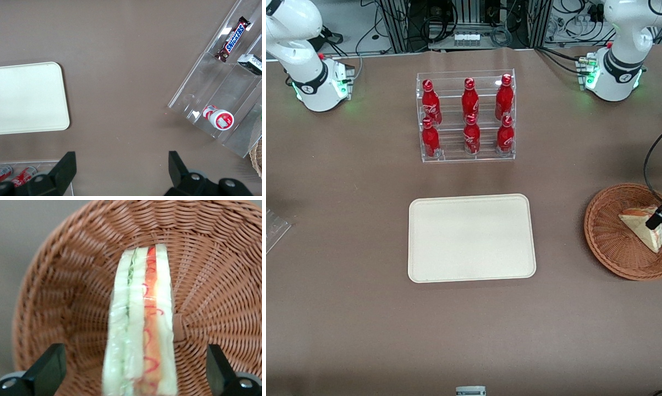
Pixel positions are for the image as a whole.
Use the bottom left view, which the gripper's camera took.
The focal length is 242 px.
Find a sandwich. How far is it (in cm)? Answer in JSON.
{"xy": [141, 324], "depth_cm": 17.9}
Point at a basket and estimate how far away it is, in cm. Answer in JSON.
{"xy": [254, 274], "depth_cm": 26.7}
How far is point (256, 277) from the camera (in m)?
0.266
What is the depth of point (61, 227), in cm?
21.3
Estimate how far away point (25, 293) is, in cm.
21.5
